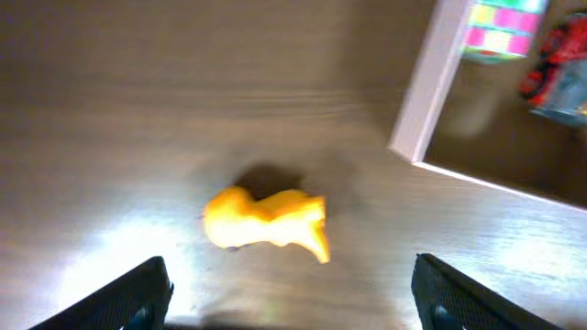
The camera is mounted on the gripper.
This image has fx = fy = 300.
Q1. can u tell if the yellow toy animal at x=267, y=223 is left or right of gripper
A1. left

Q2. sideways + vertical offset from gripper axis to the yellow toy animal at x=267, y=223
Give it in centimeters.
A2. left 3.0 centimeters / down 12.6 centimeters

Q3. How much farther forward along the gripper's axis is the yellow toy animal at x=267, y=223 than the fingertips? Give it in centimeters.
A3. 19.3 centimeters

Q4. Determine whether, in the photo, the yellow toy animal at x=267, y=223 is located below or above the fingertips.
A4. above

